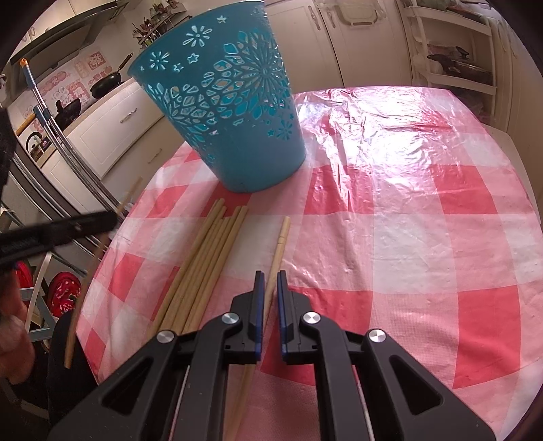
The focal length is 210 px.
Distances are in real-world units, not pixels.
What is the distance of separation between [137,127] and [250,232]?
1.27 meters

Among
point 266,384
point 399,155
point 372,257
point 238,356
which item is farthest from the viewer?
point 399,155

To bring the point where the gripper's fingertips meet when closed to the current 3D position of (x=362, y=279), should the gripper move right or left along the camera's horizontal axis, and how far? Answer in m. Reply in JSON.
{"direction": "right", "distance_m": 0.052}

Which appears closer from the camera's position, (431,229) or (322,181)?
(431,229)

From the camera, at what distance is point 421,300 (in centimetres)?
8.8

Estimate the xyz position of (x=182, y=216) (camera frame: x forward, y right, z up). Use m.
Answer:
(0.220, -0.101, 0.011)

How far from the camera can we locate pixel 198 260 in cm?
16.6

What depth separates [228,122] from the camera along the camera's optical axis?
0.444 feet

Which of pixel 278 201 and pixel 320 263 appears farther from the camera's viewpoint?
pixel 278 201

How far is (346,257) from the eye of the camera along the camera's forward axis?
124 millimetres

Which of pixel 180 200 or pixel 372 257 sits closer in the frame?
pixel 372 257

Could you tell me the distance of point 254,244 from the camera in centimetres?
15.9

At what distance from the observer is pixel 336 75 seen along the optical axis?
2.630ft

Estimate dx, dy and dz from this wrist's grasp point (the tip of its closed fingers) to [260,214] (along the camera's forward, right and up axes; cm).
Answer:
(4.7, -1.1, 4.7)

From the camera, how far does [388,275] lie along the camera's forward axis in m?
0.11

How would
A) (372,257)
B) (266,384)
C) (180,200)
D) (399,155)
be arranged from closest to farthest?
(266,384) → (372,257) → (399,155) → (180,200)

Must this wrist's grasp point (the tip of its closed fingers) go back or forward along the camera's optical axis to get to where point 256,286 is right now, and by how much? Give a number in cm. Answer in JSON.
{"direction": "back", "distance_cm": 2.2}

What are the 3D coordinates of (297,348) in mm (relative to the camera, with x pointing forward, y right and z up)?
(66, 9, -44)

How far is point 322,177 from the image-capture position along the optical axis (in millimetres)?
176

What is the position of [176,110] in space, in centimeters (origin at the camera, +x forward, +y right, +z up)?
(12.6, -7.1, 8.7)

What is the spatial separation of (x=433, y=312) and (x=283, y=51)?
115.7 cm

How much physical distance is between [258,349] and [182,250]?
14.4 cm

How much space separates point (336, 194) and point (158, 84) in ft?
0.52

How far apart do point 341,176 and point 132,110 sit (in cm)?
132.1

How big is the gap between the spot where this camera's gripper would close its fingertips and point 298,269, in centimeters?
1.9

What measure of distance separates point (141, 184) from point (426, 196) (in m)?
1.35

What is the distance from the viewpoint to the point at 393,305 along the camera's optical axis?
3.71 inches
